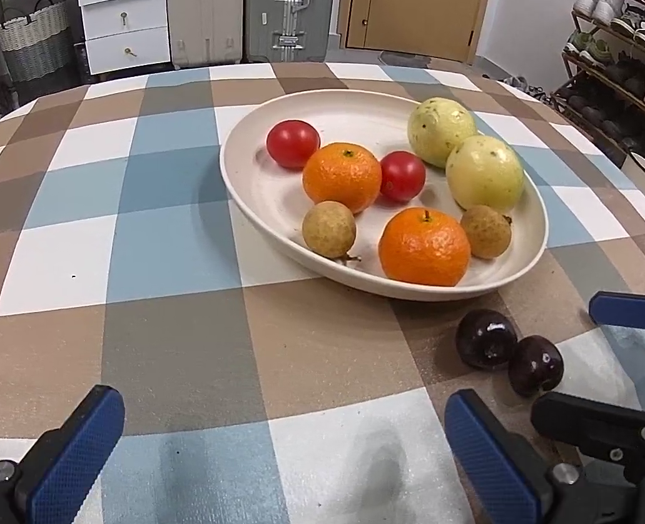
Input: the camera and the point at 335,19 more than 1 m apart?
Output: yes
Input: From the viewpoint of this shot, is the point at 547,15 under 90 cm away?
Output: no
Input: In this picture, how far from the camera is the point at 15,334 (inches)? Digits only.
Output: 5.3
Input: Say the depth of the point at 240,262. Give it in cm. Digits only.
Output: 18.4
